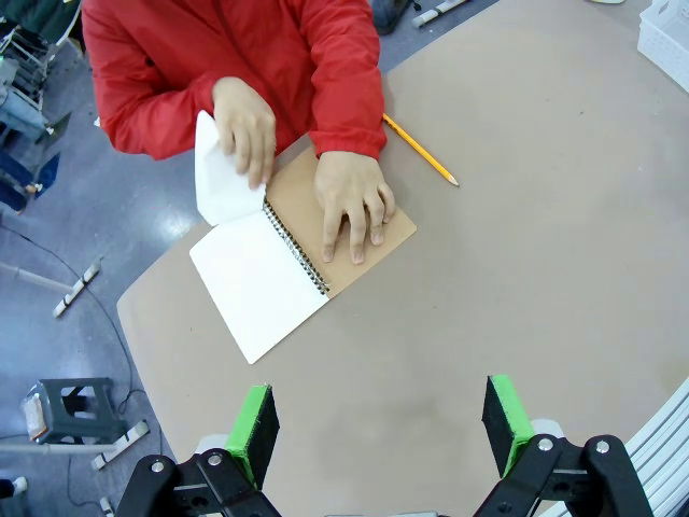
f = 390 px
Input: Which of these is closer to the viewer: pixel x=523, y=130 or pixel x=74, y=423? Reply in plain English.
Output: The nearer one is pixel x=523, y=130.
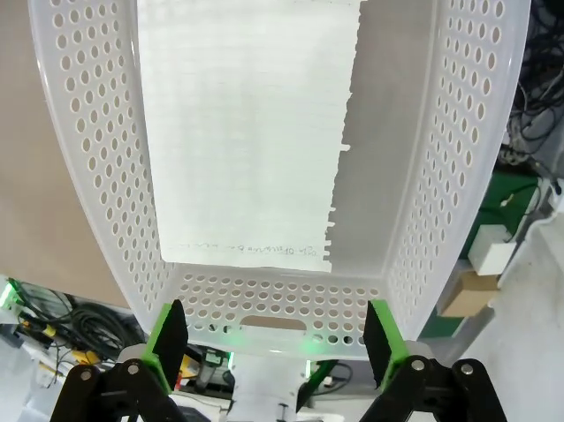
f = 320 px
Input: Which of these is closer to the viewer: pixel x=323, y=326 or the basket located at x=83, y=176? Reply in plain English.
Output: The nearer one is the basket located at x=83, y=176.
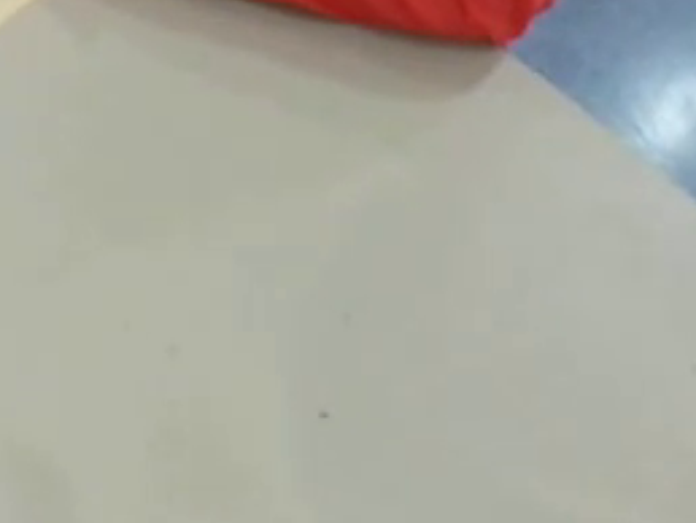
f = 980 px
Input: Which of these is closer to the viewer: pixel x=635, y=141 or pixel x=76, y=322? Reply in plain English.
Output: The nearer one is pixel x=76, y=322.
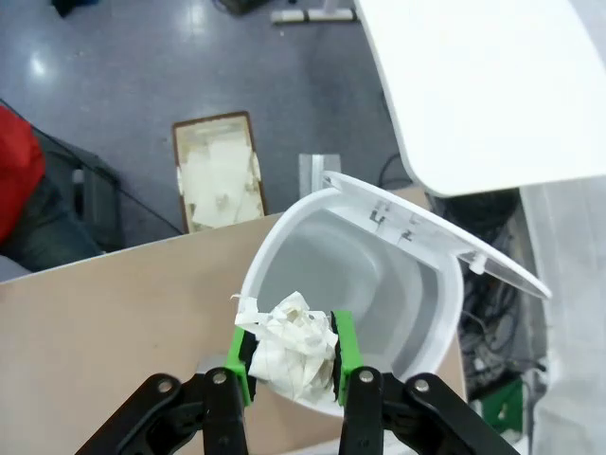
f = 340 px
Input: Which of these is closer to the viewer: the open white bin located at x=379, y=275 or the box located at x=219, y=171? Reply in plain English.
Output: The nearer one is the open white bin.
